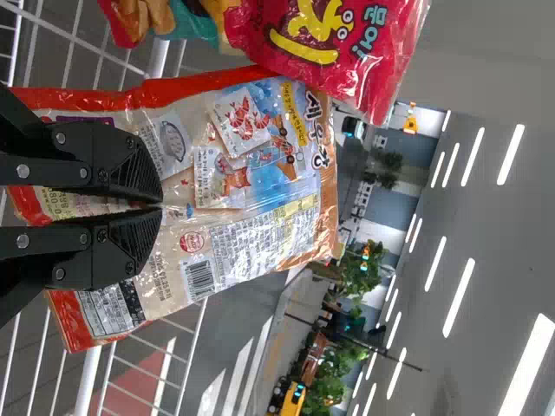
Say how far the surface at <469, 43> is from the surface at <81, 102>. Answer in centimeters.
126.0 centimeters.
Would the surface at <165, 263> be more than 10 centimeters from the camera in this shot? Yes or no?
Yes.
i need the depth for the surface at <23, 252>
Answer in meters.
0.112 meters.
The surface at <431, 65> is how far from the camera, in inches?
50.3 inches.
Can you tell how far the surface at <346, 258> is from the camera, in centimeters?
806.2 centimeters.
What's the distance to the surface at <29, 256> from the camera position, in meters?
0.123 meters.
